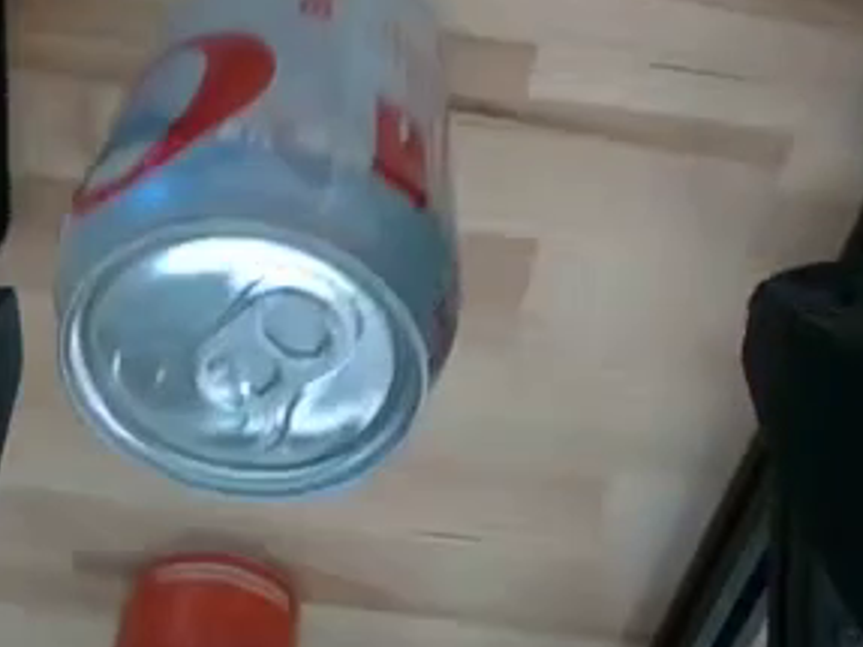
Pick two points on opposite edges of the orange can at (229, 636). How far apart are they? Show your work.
Real size ≈ 6.3 cm
Edges: (118, 636), (296, 636)
Size in the image = 296 − 118 = 178 px
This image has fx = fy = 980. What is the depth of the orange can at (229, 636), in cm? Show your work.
Depth = focal length × real size / size in the image = 980 × 6.3 / 178 = 34.7 cm
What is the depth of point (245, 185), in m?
0.136
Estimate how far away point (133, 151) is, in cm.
14.8
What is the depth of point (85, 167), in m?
0.280
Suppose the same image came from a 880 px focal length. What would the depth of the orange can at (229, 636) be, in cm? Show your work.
Depth = focal length × real size / size in the image = 880 × 6.3 / 178 = 31.1 cm
